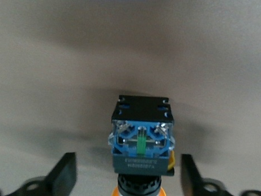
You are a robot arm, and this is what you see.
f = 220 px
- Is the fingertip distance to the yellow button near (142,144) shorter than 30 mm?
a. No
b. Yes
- a.
